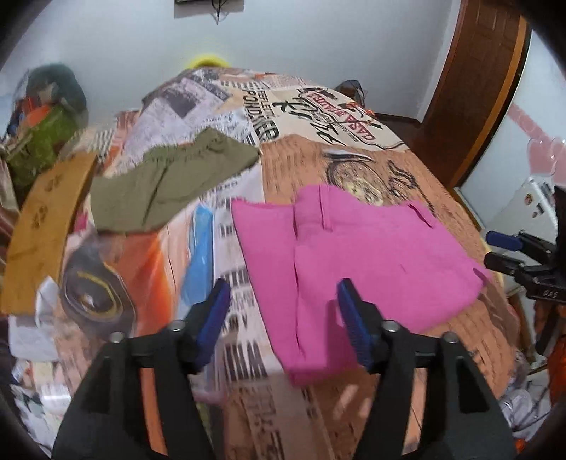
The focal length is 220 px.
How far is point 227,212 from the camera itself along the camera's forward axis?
0.24 m

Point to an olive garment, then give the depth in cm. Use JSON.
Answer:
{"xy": [170, 184], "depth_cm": 34.8}

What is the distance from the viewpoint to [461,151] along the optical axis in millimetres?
1444

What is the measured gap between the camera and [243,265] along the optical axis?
0.630ft

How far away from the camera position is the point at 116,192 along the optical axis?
309mm

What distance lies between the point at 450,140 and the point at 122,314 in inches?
96.90

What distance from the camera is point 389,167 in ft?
1.25

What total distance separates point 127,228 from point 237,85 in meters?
0.51

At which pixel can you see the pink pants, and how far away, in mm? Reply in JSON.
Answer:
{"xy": [354, 254], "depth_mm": 170}

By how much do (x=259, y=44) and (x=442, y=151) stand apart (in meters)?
1.90

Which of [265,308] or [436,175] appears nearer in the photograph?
[265,308]

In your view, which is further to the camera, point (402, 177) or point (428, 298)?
point (402, 177)

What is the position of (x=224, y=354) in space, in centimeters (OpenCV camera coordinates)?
(-4.5, 9.7, 14.3)

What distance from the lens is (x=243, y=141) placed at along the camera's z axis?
1.308 feet

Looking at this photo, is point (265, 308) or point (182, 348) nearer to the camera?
point (182, 348)

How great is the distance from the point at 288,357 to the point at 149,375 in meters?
0.17

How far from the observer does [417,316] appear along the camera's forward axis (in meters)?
0.13

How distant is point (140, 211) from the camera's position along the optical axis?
298 mm

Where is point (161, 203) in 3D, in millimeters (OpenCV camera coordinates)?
(-207, -42, 324)
